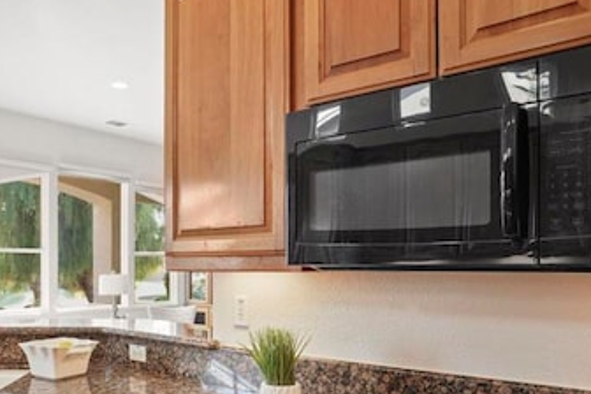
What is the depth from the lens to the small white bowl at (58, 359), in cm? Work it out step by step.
Edges: (22, 351), (98, 342)
Physical size across the line of sight ≈ 31.6 cm
Size in pixels = √((98 − 22)² + (351 − 342)²) = 77 px
Focal length ≈ 560 px
Depth = focal length × physical size ÷ size in pixels = 560 × 31.6 ÷ 77 = 229.8 cm
